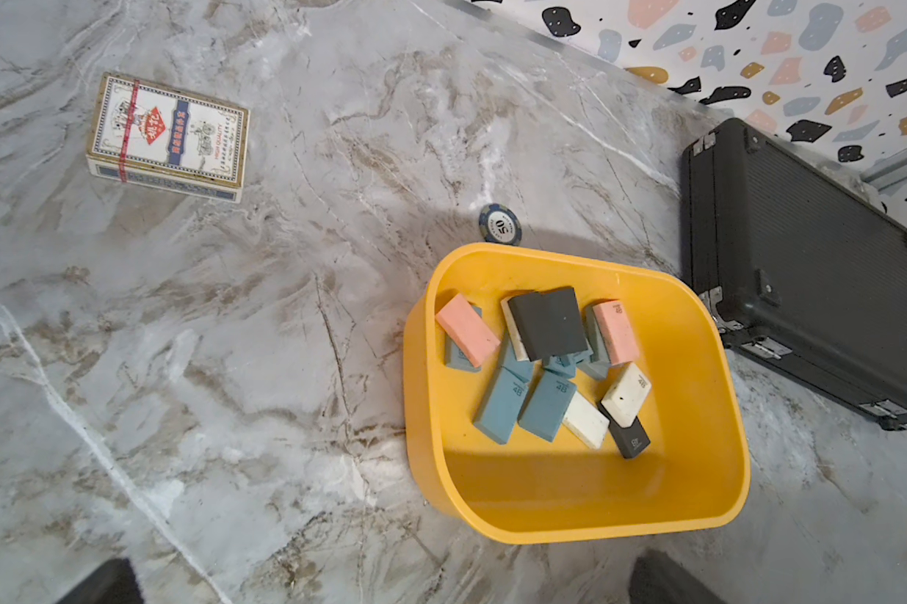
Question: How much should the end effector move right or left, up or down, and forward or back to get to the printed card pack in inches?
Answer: 5.3 inches to the left, then 1.4 inches up, then 10.0 inches forward

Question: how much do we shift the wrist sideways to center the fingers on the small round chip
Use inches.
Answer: 3.6 inches to the right

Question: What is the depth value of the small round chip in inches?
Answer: 16.0 inches

